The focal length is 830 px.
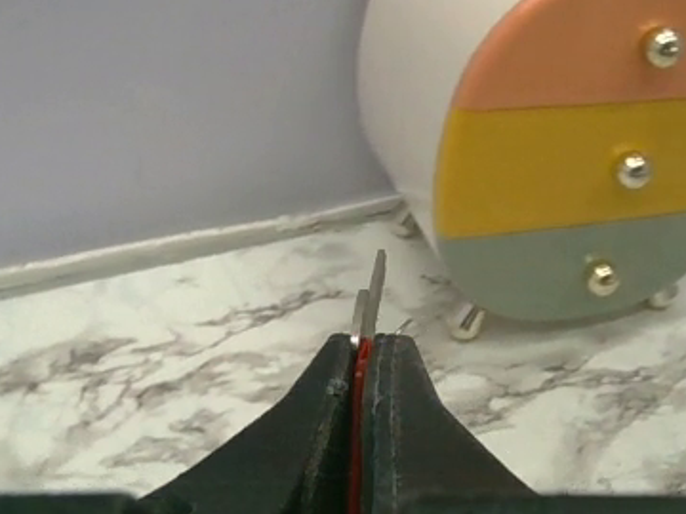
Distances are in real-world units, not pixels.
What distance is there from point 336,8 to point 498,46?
195mm

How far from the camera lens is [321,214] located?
2.168ft

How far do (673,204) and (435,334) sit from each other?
0.174 metres

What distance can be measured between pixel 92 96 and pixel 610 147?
32.8 centimetres

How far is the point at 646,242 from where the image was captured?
0.513 metres

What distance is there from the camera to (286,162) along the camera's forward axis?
0.638 meters

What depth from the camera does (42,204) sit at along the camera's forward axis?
578 millimetres

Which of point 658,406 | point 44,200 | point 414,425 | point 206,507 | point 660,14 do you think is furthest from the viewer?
point 44,200

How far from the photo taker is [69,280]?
0.582 meters

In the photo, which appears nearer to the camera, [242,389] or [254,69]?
[242,389]

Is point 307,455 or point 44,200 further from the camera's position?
point 44,200

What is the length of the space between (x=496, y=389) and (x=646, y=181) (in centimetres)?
15.6

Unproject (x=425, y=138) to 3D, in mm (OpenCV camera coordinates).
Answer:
(47, -67, 462)

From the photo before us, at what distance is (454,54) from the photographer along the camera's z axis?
436 millimetres

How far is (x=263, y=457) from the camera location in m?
0.089

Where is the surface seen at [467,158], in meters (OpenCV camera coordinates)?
(0.068, -0.053, 0.444)

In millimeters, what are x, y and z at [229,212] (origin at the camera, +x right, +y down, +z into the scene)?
(-86, -34, 643)

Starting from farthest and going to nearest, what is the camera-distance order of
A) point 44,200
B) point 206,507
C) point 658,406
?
point 44,200, point 658,406, point 206,507

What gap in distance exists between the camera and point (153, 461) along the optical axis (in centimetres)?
45.6

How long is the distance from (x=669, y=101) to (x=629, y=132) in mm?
28

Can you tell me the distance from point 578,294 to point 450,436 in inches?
17.72

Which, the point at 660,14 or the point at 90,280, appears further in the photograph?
the point at 90,280

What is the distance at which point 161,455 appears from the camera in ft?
1.506
